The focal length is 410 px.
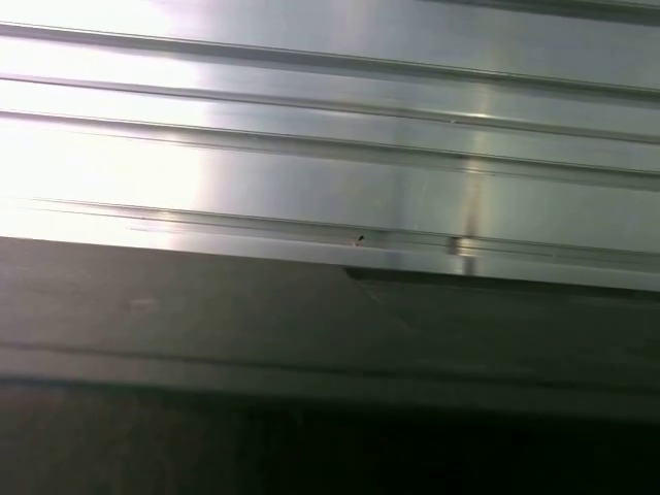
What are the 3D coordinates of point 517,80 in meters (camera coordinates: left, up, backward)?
(-0.093, 0.085, -0.199)

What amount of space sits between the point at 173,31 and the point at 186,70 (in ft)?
0.056

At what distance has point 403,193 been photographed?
20.9cm

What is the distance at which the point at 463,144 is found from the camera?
0.202m

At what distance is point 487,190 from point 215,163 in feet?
0.455

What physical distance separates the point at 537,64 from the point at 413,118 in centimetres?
6.6

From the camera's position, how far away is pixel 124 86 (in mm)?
191

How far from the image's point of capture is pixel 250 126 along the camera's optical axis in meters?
0.196

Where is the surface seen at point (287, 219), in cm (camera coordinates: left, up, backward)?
(2.1, 1.7, -20.7)

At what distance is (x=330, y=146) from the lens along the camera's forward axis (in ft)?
0.667

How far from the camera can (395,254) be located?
212mm

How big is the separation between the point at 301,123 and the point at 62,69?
11.4 centimetres

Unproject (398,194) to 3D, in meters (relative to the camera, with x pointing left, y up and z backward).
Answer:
(-0.036, 0.030, -0.209)

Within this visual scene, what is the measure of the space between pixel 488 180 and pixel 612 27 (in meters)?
0.091

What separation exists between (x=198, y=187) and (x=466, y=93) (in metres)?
0.140

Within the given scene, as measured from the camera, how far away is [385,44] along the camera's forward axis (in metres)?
0.193

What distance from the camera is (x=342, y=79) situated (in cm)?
19.4

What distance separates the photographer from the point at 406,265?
21.2 centimetres

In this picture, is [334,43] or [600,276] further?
[600,276]
